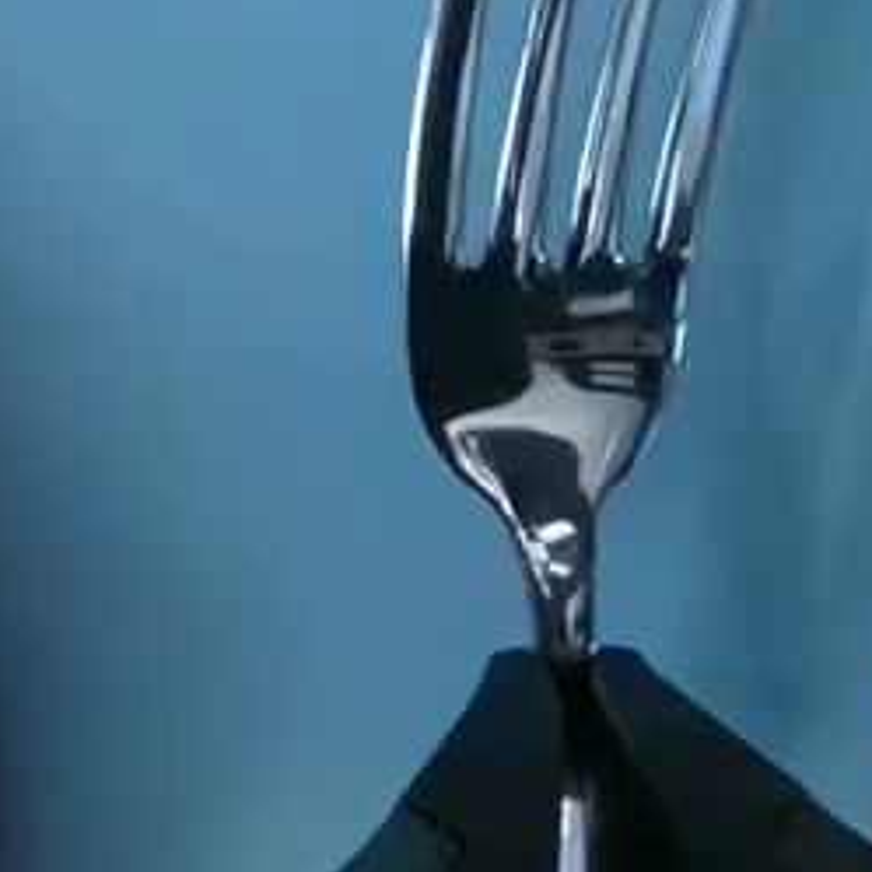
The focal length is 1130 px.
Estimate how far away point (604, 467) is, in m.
0.10
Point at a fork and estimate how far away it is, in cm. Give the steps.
Location: (548, 327)
Edge pixels: (405, 216), (683, 276)
Size in the image = √((683 - 405)² + (276 - 216)²) = 284 px
Real size ≈ 2.6 cm
Distance from the camera = focal length × real size / size in the image = 1130 × 2.6 / 284 = 10.3 cm
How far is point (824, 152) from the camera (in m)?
0.11
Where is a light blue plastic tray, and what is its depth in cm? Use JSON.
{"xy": [12, 99], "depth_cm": 12.1}
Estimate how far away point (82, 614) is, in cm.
13.5
